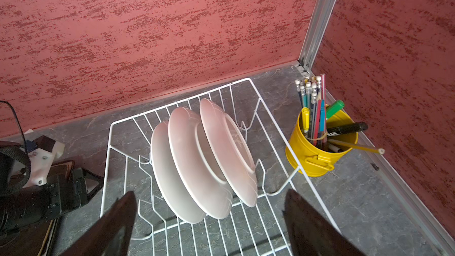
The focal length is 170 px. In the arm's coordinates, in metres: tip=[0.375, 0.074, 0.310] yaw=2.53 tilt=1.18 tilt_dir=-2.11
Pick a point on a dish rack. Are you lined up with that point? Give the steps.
Dish rack: at (272, 248)
Going straight down, the gripper lands at: (235, 242)
Gap right in the picture ≈ 0.064 m
Gap up in the picture ≈ -0.009 m
Picture right, in the arm's axes = (cos(yaw), sin(yaw)) = (cos(2.53), sin(2.53)) = (-0.819, 0.574)
Picture up, in the arm's axes = (-sin(yaw), cos(yaw)) = (-0.574, -0.819)
Move = gap right × picture right + gap up × picture up = 0.064 × (-0.819, 0.574) + (-0.009) × (-0.574, -0.819) = (-0.047, 0.044) m
Goal = tip + move = (0.375, 0.074) + (-0.047, 0.044) = (0.328, 0.118) m
Length of the move = √((-0.047)² + 0.044²) = 0.064 m
Lined up (within 0.02 m)? 0.064 ≥ 0.02, so no
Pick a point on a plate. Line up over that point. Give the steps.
Plate: at (203, 178)
Going straight down, the gripper lands at: (235, 242)
Gap right in the picture ≈ -0.032 m
Gap up in the picture ≈ 0.063 m
Picture right, in the arm's axes = (cos(yaw), sin(yaw)) = (cos(2.53), sin(2.53)) = (-0.819, 0.574)
Picture up, in the arm's axes = (-sin(yaw), cos(yaw)) = (-0.574, -0.819)
Move = gap right × picture right + gap up × picture up = -0.032 × (-0.819, 0.574) + 0.063 × (-0.574, -0.819) = (-0.010, -0.070) m
Goal = tip + move = (0.375, 0.074) + (-0.010, -0.070) = (0.365, 0.004) m
Length of the move = √((-0.010)² + (-0.070)²) = 0.071 m
Lined up before moving (within 0.02 m)? 0.071 ≥ 0.02, so no
